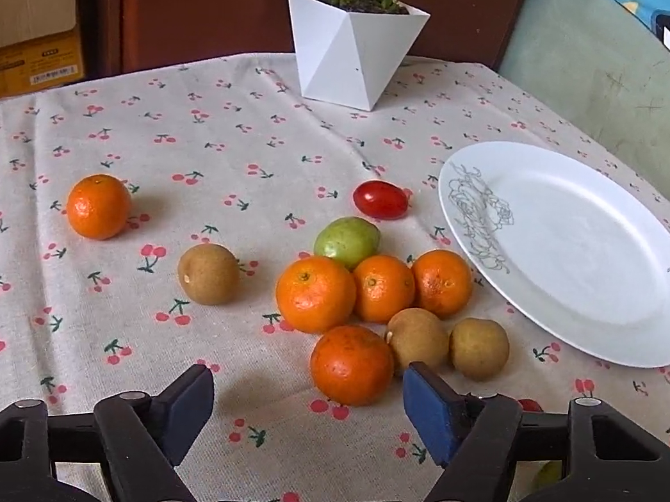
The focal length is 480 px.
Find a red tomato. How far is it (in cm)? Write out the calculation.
Position in the image: (380, 198)
Edge pixels: (354, 191), (407, 210)
Apparent size = sqrt((407 - 354)^2 + (210 - 191)^2) = 56 px
Real size ≈ 3.1 cm
Depth = focal length * real size / apparent size = 480 * 3.1 / 56 = 26.6 cm
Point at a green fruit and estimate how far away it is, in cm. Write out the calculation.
Position in the image: (348, 242)
Edge pixels: (323, 229), (376, 253)
Apparent size = sqrt((376 - 323)^2 + (253 - 229)^2) = 58 px
Real size ≈ 2.6 cm
Depth = focal length * real size / apparent size = 480 * 2.6 / 58 = 21.5 cm
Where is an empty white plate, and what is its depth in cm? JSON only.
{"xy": [574, 258], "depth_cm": 26.8}
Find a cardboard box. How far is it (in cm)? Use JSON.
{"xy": [20, 8], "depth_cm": 34.9}
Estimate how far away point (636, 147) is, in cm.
41.5
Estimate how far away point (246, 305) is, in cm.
20.6
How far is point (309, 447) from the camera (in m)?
0.16
